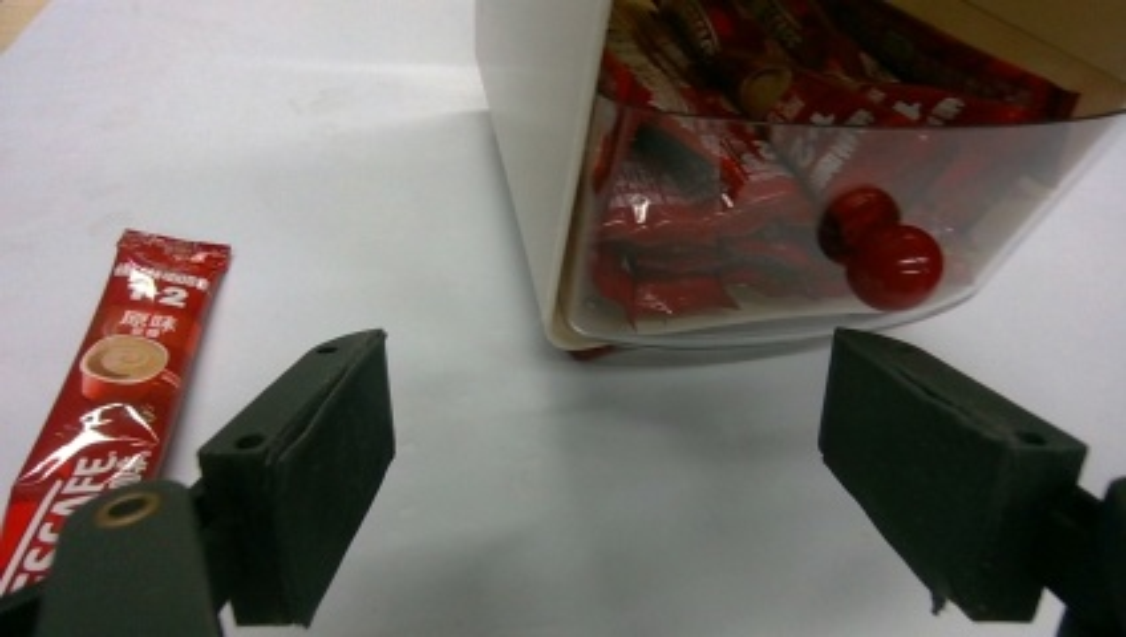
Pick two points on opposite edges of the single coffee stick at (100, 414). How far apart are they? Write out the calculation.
Actual size ≈ 2.4 cm
Edges: (59, 396), (169, 444)
Size in pixels = √((169 - 59)² + (444 - 396)²) = 120 px
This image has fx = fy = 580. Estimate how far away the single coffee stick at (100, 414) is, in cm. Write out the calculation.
Distance = focal length × actual size / size in pixels = 580 × 2.4 / 120 = 11.6 cm
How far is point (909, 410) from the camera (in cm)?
7.6
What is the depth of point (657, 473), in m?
0.140
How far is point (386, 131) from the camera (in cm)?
23.3
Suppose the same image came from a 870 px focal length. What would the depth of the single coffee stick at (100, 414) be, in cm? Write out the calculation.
Distance = focal length × actual size / size in pixels = 870 × 2.4 / 120 = 17.4 cm
